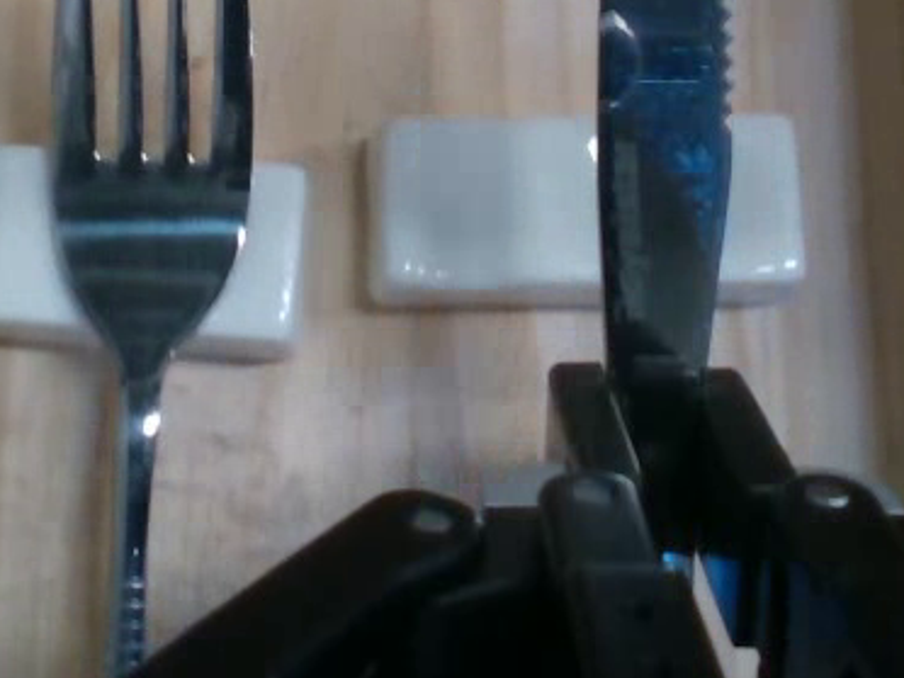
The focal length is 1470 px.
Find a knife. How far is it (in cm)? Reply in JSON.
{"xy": [664, 151], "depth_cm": 17.1}
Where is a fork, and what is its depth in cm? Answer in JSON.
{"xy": [151, 229], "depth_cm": 23.4}
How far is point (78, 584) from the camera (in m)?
0.239
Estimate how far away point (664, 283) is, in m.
0.173
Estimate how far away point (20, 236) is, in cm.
23.7
